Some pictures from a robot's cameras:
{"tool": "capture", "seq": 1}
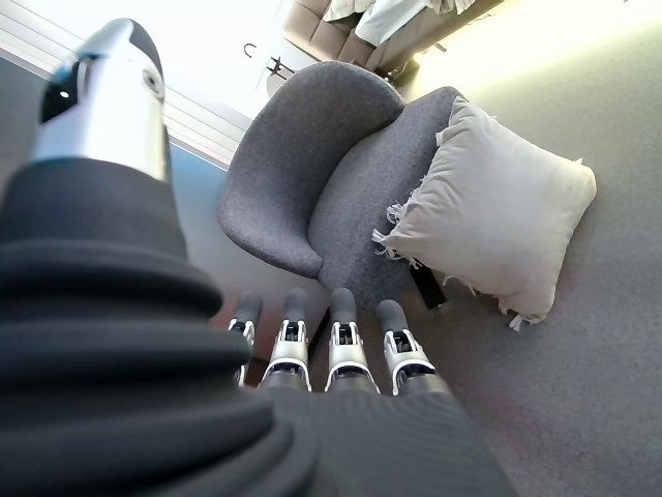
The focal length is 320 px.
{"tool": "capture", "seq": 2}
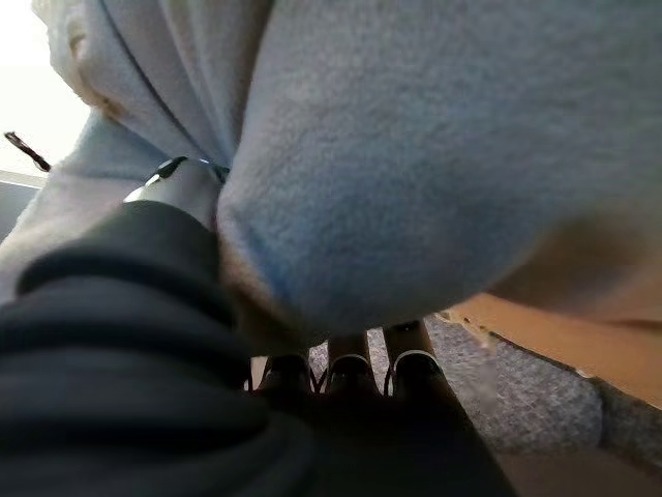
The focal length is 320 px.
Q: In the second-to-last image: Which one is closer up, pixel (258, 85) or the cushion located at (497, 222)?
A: cushion located at (497, 222)
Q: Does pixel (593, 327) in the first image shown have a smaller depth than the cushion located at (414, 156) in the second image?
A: nope
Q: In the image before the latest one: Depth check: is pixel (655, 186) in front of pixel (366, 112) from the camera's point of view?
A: yep
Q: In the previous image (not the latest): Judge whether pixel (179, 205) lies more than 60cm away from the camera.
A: yep
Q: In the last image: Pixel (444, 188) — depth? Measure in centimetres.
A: 6.4
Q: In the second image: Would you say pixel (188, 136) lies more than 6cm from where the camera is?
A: yep
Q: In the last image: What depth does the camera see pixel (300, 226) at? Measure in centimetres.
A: 7.2
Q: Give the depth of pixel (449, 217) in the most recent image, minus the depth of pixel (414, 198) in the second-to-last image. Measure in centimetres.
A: -69.4
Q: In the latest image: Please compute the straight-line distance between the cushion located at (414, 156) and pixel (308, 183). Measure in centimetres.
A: 2.2
